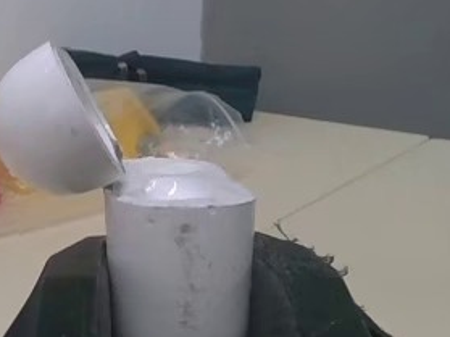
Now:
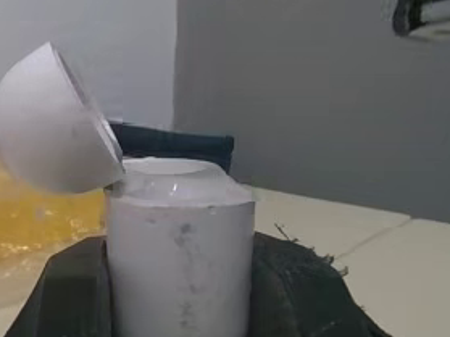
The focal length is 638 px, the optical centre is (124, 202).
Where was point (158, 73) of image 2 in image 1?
[187, 4]
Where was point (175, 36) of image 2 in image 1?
out of view
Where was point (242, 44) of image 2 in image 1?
out of view
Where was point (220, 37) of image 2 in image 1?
out of view
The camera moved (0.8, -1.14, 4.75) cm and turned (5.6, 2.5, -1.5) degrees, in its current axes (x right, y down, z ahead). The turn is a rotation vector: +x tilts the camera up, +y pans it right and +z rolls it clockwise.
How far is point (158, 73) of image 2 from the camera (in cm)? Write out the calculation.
Match in image 1: (187, 4)
Lens distortion: small
Without the rotation = (187, 4) rotated by (-5.6, -2.5, 1.5) degrees = (162, 72)
Parallax in x = 162 - 158 = 4 px, too small to triangulate
Depth by eye ≈ 89.1 cm
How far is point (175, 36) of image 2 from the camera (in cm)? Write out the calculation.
Match in image 1: out of view, so can't triangulate
Depth by eye ≈ 89.8 cm
